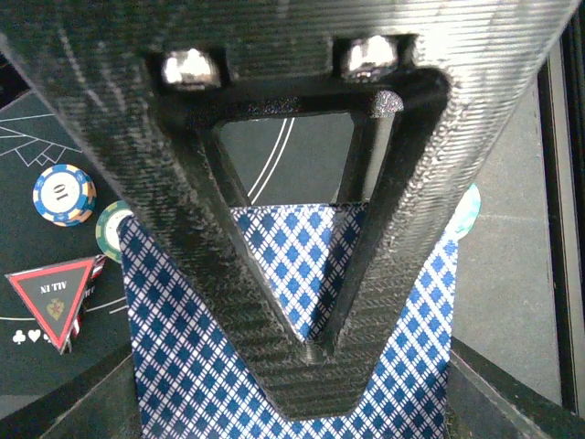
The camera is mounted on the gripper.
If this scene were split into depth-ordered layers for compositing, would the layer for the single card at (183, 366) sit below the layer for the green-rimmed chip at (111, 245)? No.
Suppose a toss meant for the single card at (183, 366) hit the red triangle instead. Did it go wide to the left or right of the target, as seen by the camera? Left.
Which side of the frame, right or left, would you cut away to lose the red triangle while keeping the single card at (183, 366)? Left.
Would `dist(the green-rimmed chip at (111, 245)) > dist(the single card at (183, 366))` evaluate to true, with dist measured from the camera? Yes.
